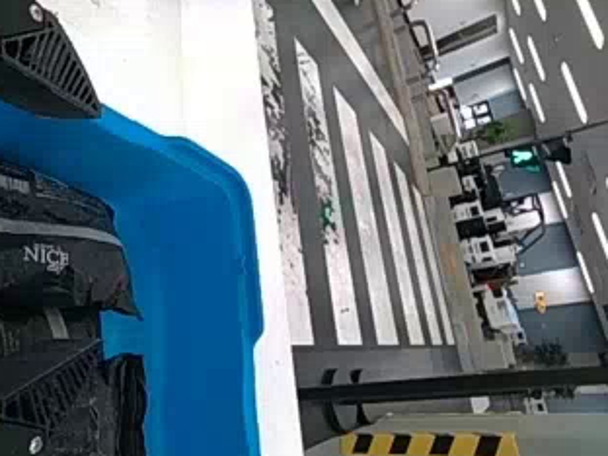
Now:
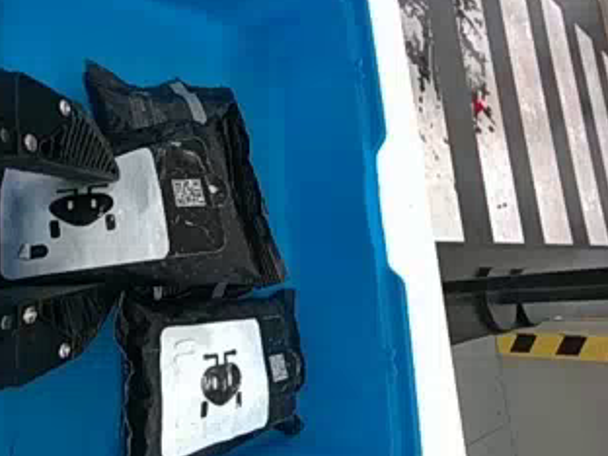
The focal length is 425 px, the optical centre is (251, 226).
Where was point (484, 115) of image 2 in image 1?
[330, 229]
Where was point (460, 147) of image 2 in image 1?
[311, 256]
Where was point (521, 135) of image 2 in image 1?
[358, 248]
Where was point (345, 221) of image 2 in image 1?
[222, 415]
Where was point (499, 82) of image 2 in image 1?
[342, 202]
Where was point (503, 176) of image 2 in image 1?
[345, 283]
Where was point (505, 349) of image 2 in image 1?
[348, 451]
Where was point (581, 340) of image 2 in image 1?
[407, 438]
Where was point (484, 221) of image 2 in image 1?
[330, 325]
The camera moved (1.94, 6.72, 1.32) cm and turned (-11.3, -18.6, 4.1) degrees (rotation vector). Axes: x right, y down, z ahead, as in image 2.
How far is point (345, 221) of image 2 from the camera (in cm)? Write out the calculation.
Same point in image 1: (222, 415)
Lens distortion: small
Corrected for the turn = (222, 415) rotated by (11.3, 18.6, -4.1) degrees = (371, 322)
Shift in y = 322 - 221 = 101 px
Pixels from centre = 322 - 226 = 96 px
Depth = (focal length * move down - pixels from centre * move ahead) / shift = (425 * 6.72 - 96 * 1.32) / 101 = (2856 - 126.72) / 101 = 2729.28 / 101 = 27.0 cm
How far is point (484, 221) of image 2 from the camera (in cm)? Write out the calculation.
Same point in image 1: (330, 325)
Lens distortion: small
Corrected for the turn = (330, 325) rotated by (11.3, 18.6, -4.1) degrees = (489, 234)
Shift in y = 234 - 221 = 13 px
Pixels from centre = 234 - 226 = 8 px
Depth = (focal length * move down - pixels from centre * move ahead) / shift = (425 * 6.72 - 8 * 1.32) / 13 = (2856 - 10.56) / 13 = 2845.44 / 13 = 218.9 cm
